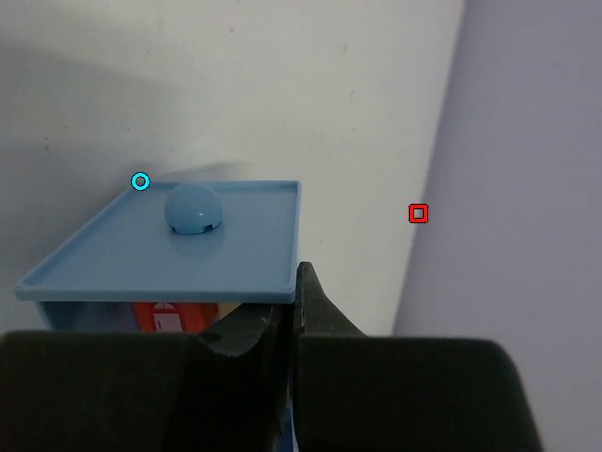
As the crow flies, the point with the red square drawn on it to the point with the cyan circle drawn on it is 47 centimetres.
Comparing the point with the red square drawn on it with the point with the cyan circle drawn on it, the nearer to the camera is the point with the cyan circle drawn on it.
